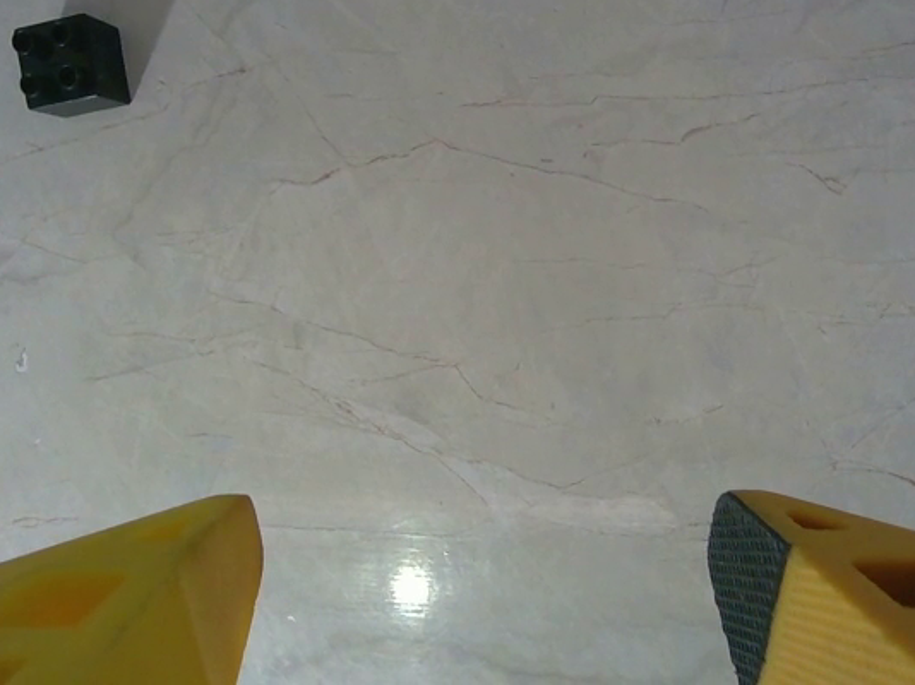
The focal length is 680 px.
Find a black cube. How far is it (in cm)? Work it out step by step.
Position in the image: (69, 55)
Edges: (62, 19), (80, 113)
Size in the image = sqrt((80 - 62)^2 + (113 - 19)^2) = 96 px
Physical size: about 3.5 cm
Distance from the camera = focal length * physical size / size in the image = 680 * 3.5 / 96 = 24.8 cm
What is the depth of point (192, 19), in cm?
26.6
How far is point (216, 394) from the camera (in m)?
0.277
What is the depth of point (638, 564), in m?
0.258
